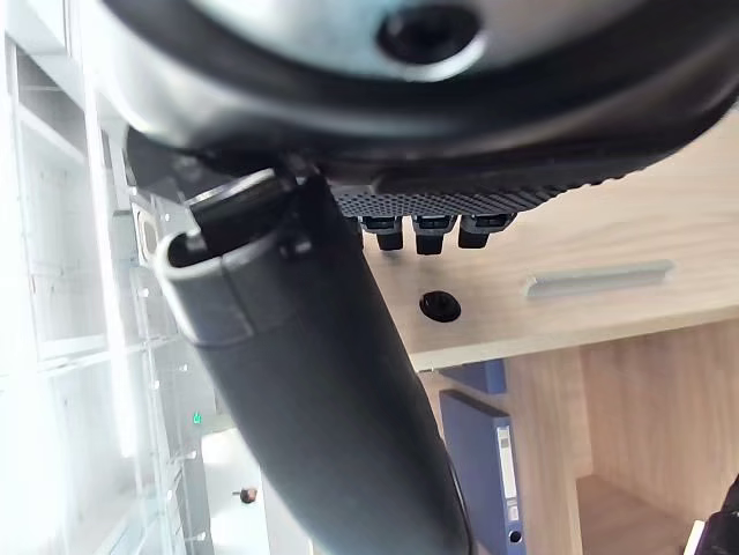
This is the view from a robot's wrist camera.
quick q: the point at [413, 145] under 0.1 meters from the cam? Yes
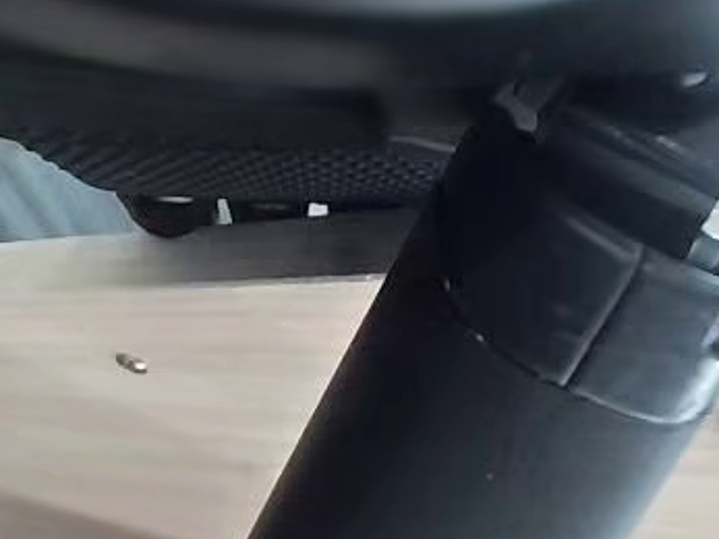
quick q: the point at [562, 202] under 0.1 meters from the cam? Yes
